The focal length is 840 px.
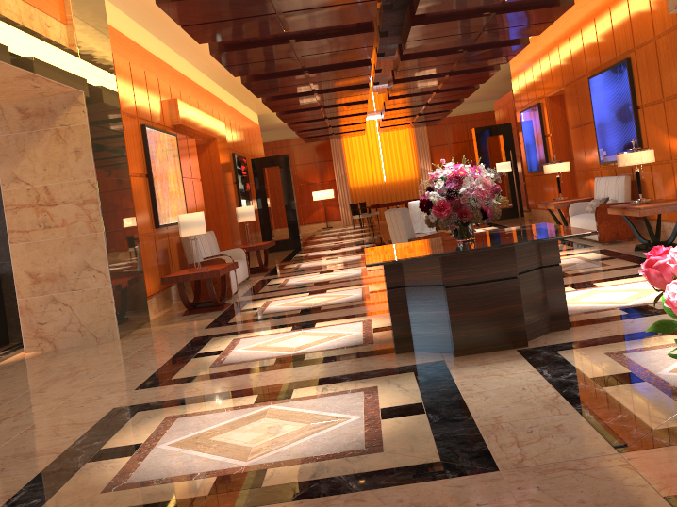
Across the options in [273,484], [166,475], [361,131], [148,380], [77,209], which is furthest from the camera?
[361,131]

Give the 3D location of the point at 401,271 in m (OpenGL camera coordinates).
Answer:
(0.47, -0.13, -6.22)

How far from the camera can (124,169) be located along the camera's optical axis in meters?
10.3

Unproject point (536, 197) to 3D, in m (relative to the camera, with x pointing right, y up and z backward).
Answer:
(4.58, 1.29, -19.07)

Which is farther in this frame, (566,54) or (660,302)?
(566,54)

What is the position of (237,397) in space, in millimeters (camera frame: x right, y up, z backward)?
(-668, -947, -5648)

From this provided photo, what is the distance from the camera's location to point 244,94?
21.7 m

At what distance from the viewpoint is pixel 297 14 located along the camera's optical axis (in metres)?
9.12

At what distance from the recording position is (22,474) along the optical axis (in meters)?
4.60

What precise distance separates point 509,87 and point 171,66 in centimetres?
1733

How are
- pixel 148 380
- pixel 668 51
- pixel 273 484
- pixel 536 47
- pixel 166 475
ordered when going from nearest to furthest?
pixel 273 484 < pixel 166 475 < pixel 148 380 < pixel 668 51 < pixel 536 47

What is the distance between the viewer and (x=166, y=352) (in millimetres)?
7953

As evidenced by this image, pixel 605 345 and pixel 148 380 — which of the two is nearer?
pixel 605 345

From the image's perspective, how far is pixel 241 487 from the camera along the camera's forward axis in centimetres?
383

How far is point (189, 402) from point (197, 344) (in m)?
2.52

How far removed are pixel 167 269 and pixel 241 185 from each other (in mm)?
8528

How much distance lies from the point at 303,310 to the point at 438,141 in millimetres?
24537

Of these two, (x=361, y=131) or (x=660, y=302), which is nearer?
(x=660, y=302)

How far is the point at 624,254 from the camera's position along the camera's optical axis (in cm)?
1031

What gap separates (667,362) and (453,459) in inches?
70.8

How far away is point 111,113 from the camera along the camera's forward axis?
33.0 feet

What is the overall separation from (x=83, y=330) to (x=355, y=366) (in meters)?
4.34

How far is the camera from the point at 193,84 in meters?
16.2
